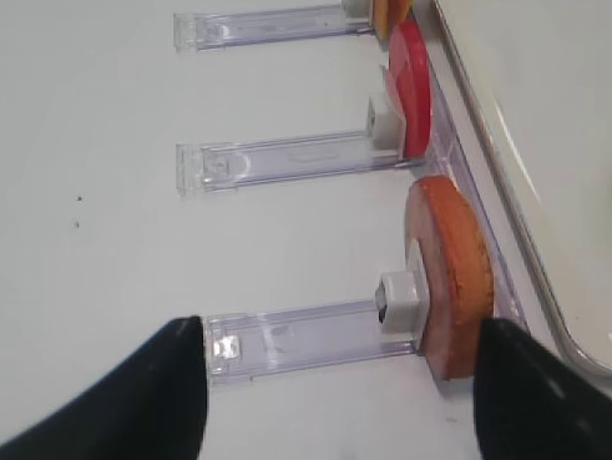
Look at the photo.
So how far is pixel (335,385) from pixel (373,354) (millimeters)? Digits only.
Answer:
26
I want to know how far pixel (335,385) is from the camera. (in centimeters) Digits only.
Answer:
32.0
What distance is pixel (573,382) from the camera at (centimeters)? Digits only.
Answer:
9.0
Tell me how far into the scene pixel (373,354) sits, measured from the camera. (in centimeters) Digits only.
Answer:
32.8
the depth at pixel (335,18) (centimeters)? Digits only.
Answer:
47.7
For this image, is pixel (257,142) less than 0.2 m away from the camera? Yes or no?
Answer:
no
